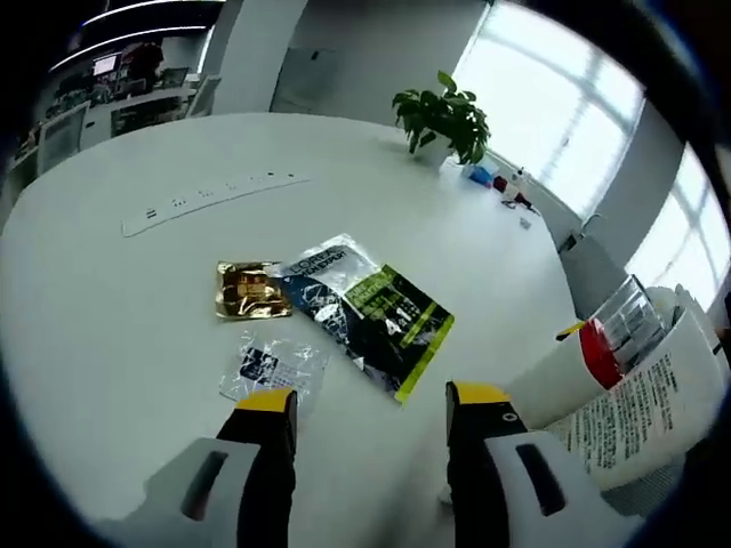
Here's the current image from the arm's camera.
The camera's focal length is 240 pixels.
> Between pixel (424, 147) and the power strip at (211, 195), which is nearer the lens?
The power strip at (211, 195).
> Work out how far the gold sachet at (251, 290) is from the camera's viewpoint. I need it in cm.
18.4 cm.
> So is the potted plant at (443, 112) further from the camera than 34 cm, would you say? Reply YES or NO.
YES.
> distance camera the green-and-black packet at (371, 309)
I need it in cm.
21.4 cm.
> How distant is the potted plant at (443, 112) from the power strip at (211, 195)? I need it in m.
0.728 m.
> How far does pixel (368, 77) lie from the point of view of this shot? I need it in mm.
2007 mm.
